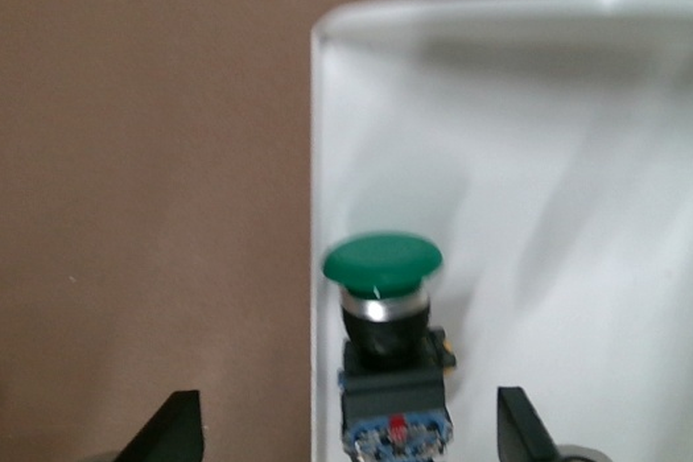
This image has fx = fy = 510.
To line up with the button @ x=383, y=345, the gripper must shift right.
